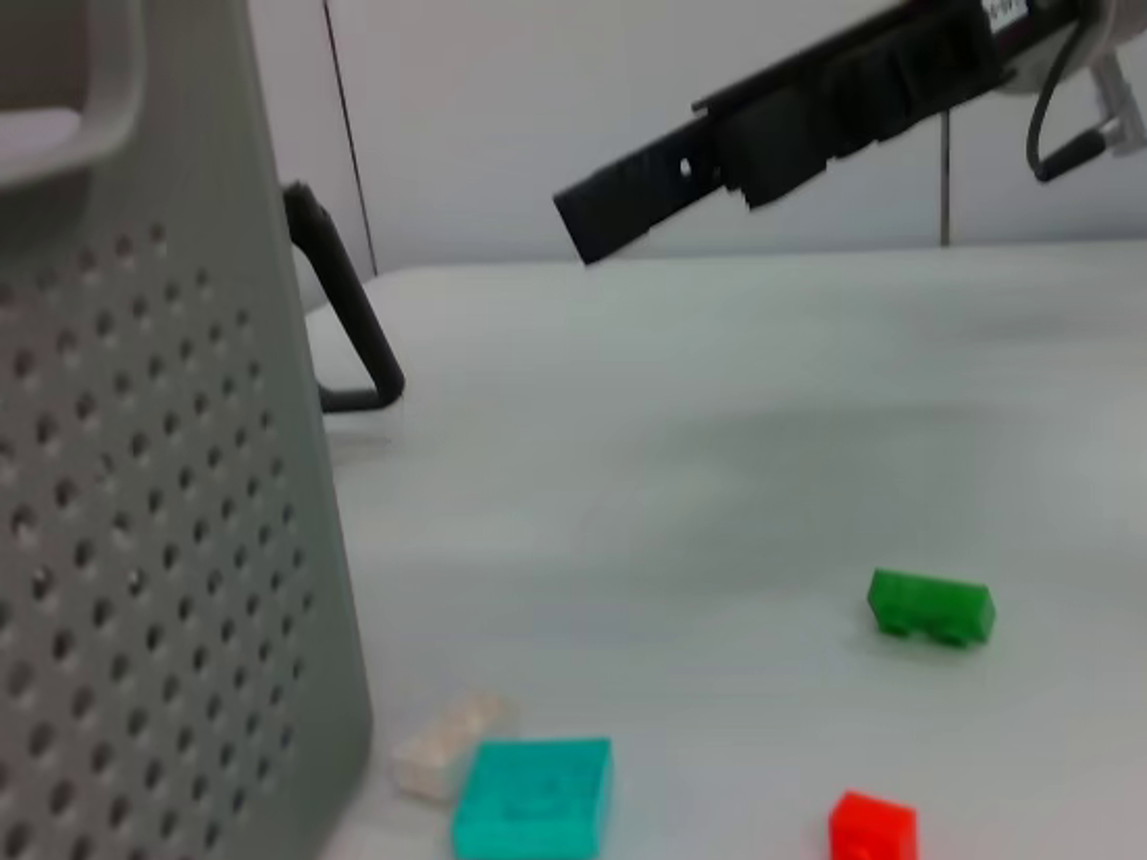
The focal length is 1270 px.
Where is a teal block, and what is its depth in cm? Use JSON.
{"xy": [533, 802], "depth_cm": 28.3}
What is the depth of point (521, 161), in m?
0.84
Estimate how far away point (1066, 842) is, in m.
0.27
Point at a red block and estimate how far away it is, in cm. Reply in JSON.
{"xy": [871, 833], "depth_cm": 25.8}
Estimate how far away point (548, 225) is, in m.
0.86
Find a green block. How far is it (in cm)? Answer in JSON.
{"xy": [950, 613], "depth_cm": 34.1}
